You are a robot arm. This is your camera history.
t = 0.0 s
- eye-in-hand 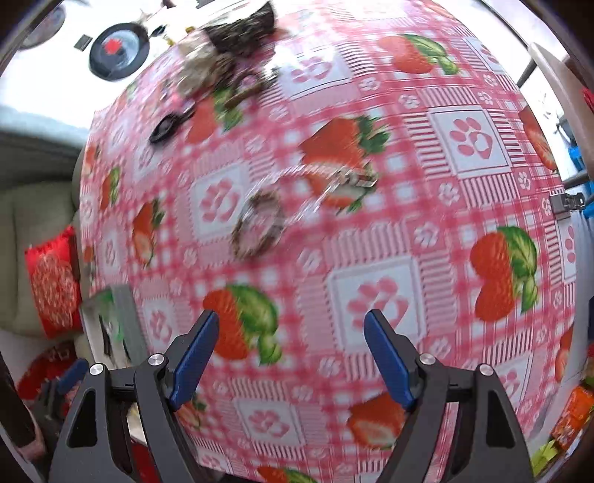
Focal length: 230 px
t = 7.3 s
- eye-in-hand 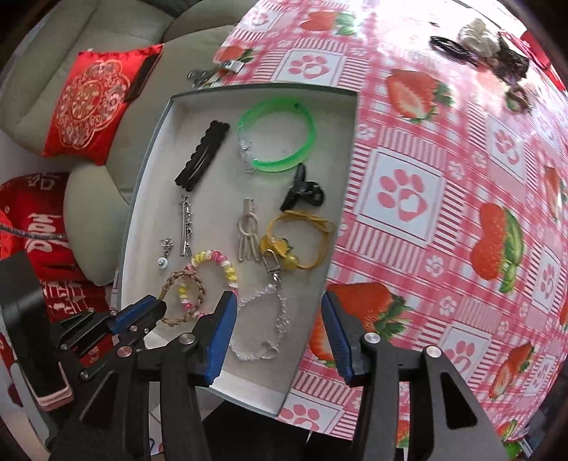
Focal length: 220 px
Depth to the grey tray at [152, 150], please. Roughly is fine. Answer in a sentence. The range from the camera to the grey tray at [152, 150] is 20 centimeters.
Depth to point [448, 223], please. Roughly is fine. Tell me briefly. From the lens, point [448, 223] is about 15 centimeters away.
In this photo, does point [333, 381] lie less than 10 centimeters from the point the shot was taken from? No.
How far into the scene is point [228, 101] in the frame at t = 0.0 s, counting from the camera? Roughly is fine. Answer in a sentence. Seen from the camera, point [228, 101] in the frame at t = 0.0 s lies at a depth of 20 centimeters.
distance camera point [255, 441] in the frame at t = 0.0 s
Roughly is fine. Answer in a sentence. Point [255, 441] in the frame at t = 0.0 s has a depth from the camera of 21 centimeters.
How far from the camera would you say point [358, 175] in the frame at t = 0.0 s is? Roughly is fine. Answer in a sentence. The estimated depth of point [358, 175] in the frame at t = 0.0 s from the camera is 17 centimeters.
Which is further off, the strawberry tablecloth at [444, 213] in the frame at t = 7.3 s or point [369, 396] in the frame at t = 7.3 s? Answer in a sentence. Of the two, the strawberry tablecloth at [444, 213] in the frame at t = 7.3 s and point [369, 396] in the frame at t = 7.3 s, the farther is the strawberry tablecloth at [444, 213] in the frame at t = 7.3 s.
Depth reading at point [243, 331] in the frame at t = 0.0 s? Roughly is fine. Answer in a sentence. The range from the camera to point [243, 331] in the frame at t = 0.0 s is 21 centimeters.
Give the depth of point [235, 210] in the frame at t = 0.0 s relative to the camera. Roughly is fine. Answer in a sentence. Point [235, 210] in the frame at t = 0.0 s appears at a camera distance of 21 centimeters.
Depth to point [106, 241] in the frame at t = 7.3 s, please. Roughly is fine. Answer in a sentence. The scene depth at point [106, 241] in the frame at t = 7.3 s is 39 centimeters.
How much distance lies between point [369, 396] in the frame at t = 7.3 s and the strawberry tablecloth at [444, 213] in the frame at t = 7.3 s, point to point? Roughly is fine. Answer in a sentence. The distance of point [369, 396] in the frame at t = 7.3 s from the strawberry tablecloth at [444, 213] in the frame at t = 7.3 s is about 17 centimeters.
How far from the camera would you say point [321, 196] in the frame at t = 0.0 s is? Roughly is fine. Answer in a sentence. Measured from the camera, point [321, 196] in the frame at t = 0.0 s is 19 centimeters away.
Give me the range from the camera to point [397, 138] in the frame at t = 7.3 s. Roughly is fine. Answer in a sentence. Along the camera's viewing axis, point [397, 138] in the frame at t = 7.3 s is 17 centimeters out.
